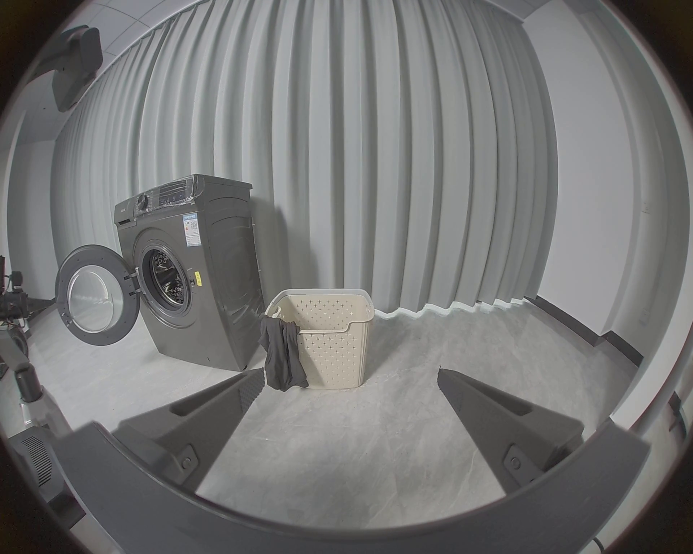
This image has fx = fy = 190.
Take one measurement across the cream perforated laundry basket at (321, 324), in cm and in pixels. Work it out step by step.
Actual size ≈ 42.6 cm
Edges: (321, 289), (321, 388)
Apparent size = 388 - 289 = 99 px
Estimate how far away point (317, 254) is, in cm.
116.1
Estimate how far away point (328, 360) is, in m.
0.65
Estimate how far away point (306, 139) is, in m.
0.92
